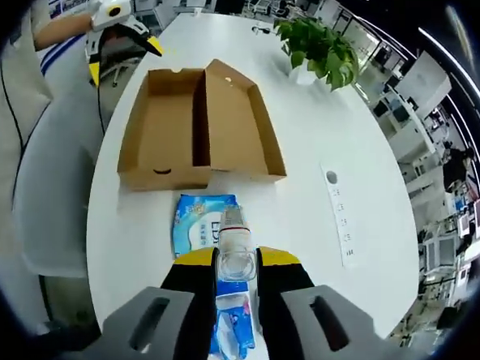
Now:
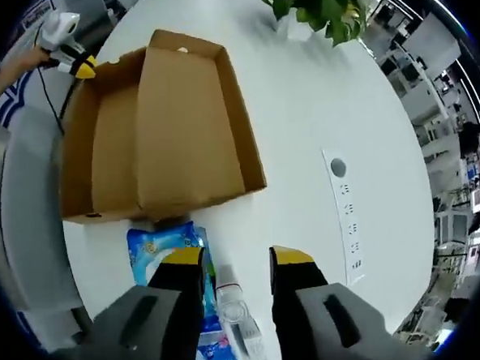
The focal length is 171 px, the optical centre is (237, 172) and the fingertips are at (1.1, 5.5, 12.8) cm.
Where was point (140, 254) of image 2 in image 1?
[186, 215]
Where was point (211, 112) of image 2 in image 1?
[248, 126]
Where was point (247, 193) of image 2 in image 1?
[274, 178]
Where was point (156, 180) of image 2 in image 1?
[219, 156]
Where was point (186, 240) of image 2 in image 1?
[229, 205]
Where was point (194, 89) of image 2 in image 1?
[237, 109]
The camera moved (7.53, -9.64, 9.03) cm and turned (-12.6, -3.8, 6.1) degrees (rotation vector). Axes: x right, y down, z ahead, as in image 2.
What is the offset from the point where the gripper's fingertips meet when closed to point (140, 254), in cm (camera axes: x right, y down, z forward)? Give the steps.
Match in image 1: (186, 215)
Lens distortion: too large to triangulate
Depth by eye ≈ 19.2 cm
Right of the camera ≈ -13.6 cm
Down from the camera ≈ 11.4 cm
From the fingertips = (right, down, depth) - fingertips = (-13.6, 11.4, 19.2) - (1.1, 5.5, 12.8) = (-14.7, 5.9, 6.4) cm
Is that point where the fingertips would close? no
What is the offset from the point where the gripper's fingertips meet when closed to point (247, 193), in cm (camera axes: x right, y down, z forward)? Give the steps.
Match in image 1: (274, 178)
Lens distortion: small
Corrected for the turn = (274, 178) rotated by (12.6, 3.8, -6.1) degrees = (285, 135)
Shift in y = 135 - 193 = -58 px
Pixels from centre = 135 - 172 = -37 px
Depth = (focal length * move down - pixels from centre * move ahead) / shift = (171 * (-9.64) - (-37) * 9.03) / (-58) = (-1648.44 - (-334.11)) / (-58) = -1314.33 / (-58) = 22.7 cm
Right of the camera = (x - centre x) * depth / focal length = (247 - 237) * 22.7 / 171 = 1.3 cm
Down from the camera = (y - centre y) * depth / focal length = (193 - 172) * 22.7 / 171 = 2.8 cm
From the fingertips = (right, down, depth) - fingertips = (1.3, 2.8, 22.7) - (1.1, 5.5, 12.8) = (0.2, -2.7, 9.9) cm
Is that point where the fingertips would close? no
